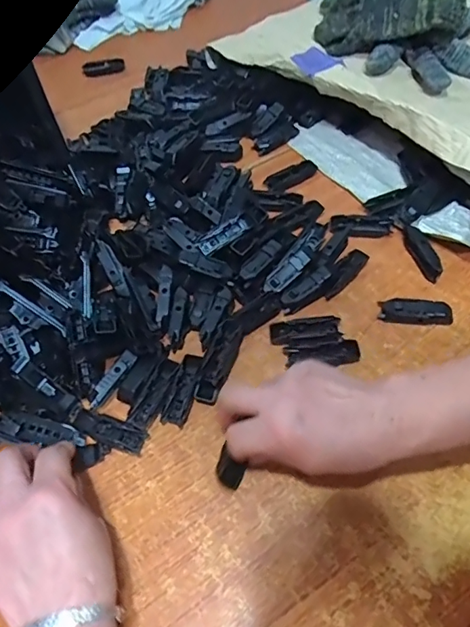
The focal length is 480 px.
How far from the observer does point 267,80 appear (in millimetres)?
643

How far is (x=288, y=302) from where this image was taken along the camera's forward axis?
47.4cm

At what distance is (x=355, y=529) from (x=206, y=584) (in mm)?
118

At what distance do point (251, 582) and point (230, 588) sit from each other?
0.051 ft

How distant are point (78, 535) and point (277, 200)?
40.1 cm

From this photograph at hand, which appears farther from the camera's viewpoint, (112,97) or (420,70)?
(112,97)

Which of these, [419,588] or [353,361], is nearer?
[419,588]

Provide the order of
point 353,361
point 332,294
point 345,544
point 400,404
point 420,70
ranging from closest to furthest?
point 400,404, point 345,544, point 353,361, point 332,294, point 420,70

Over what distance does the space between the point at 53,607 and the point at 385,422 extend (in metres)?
0.232

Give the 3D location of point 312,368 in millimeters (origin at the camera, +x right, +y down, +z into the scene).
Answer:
(56, 40, 344)

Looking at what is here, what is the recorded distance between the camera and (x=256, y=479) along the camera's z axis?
391 mm

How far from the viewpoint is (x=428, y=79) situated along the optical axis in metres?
0.590

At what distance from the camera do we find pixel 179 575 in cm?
35.6

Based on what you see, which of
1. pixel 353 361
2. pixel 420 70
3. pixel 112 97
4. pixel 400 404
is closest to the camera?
pixel 400 404

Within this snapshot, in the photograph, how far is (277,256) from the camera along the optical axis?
1.611 feet

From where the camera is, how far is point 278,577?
350 mm

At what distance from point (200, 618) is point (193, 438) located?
13.2cm

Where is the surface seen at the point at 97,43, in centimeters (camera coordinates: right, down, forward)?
(-23.2, -45.6, 81.3)

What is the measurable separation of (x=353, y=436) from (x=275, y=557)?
11.8cm

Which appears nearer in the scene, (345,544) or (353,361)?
(345,544)

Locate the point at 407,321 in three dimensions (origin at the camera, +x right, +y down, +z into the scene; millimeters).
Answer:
(164, 8, 457)

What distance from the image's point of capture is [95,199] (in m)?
0.541

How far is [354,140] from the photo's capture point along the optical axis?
0.614 meters
